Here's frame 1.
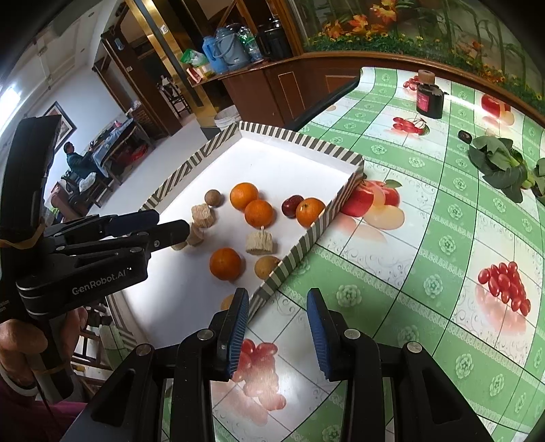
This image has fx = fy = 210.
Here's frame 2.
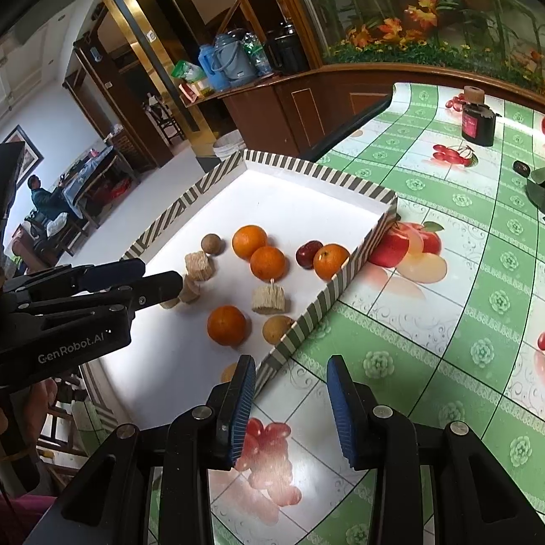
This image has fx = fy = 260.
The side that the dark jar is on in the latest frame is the right.
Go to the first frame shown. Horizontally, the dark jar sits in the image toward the right.
